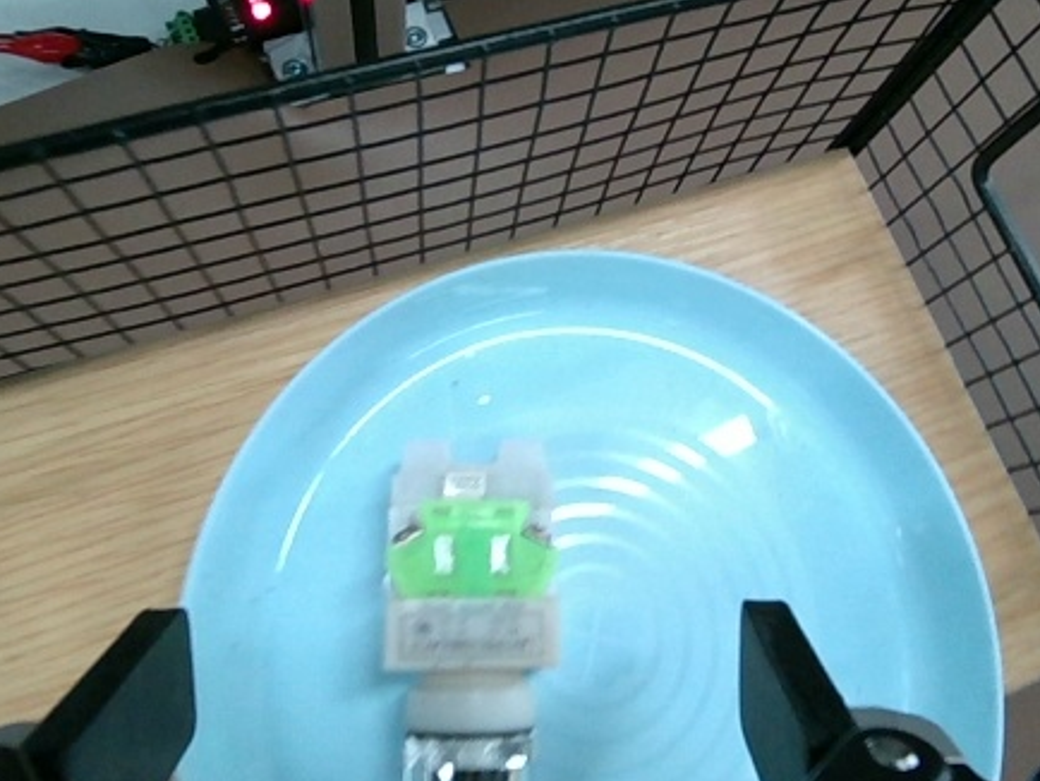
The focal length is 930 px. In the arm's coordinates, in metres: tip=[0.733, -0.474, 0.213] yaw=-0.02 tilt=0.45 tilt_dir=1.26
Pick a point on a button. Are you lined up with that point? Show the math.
Button: pixel (468, 578)
Going straight down, the gripper lands at: (459, 622)
Offset right in the picture ≈ 0.002 m
Offset up in the picture ≈ 0.009 m
Picture right, in the arm's axes = (cos(yaw), sin(yaw)) = (cos(-0.02), sin(-0.02)) = (1.000, -0.020)
Picture up, in the arm's axes = (-sin(yaw), cos(yaw)) = (0.020, 1.000)
Move = offset right × picture right + offset up × picture up = 0.002 × (1.000, -0.020) + 0.009 × (0.020, 1.000) = (0.002, 0.009) m
Target = tip + move = (0.733, -0.474) + (0.002, 0.009) = (0.735, -0.465) m
Length of the move = √(0.002² + 0.009²) = 0.009 m
Lined up (within 0.02 m)? 0.009 < 0.02, so yes
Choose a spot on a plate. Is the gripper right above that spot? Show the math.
Plate: pixel (787, 504)
Going straight down, the gripper lands at: (459, 622)
Offset right in the picture ≈ 0.083 m
Offset up in the picture ≈ 0.026 m
Picture right, in the arm's axes = (cos(yaw), sin(yaw)) = (cos(-0.02), sin(-0.02)) = (1.000, -0.020)
Picture up, in the arm's axes = (-sin(yaw), cos(yaw)) = (0.020, 1.000)
Move = offset right × picture right + offset up × picture up = 0.083 × (1.000, -0.020) + 0.026 × (0.020, 1.000) = (0.084, 0.024) m
Target = tip + move = (0.733, -0.474) + (0.084, 0.024) = (0.817, -0.450) m
Length of the move = √(0.084² + 0.024²) = 0.087 m
Lined up (within 0.02 m)? 0.087 ≥ 0.02, so no
